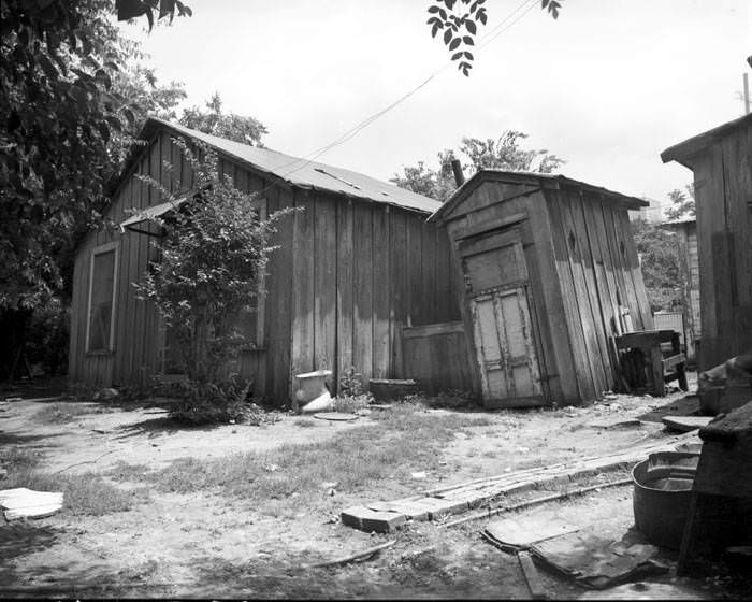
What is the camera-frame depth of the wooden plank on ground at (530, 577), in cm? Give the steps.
Edge pixels: (520, 551), (540, 598)
Actual size across the view ≈ 28.1 cm
Size in the image = √((540 - 520)² + (598 - 551)²) = 51 px
Focal length ≈ 630 px
Distance from the camera = focal length × actual size / size in the image = 630 × 28.1 / 51 = 347.1 cm
